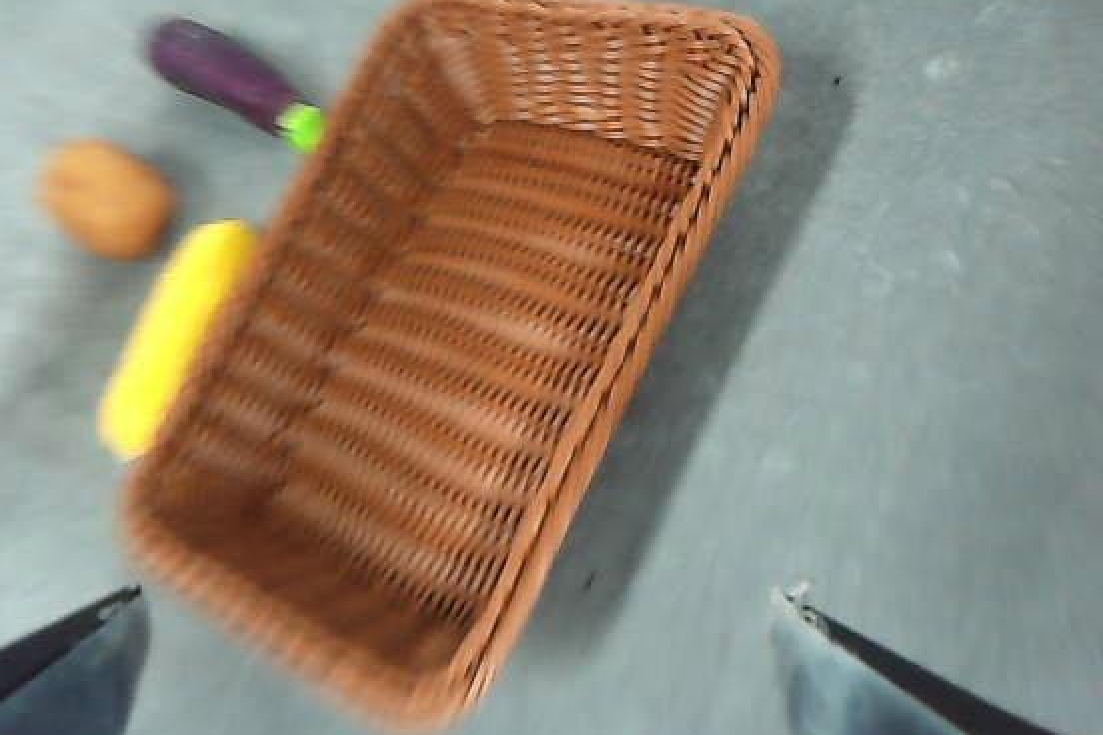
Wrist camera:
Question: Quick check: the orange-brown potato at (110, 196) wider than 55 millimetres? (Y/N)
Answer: Y

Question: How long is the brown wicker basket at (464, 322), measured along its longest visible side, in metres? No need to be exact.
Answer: About 0.29 metres

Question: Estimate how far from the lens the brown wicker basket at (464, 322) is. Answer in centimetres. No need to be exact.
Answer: About 42 centimetres

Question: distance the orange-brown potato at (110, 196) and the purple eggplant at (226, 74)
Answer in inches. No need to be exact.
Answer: About 4 inches

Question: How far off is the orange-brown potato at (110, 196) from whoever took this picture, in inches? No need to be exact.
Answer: About 19 inches

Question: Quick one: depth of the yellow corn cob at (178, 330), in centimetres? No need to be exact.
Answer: About 44 centimetres

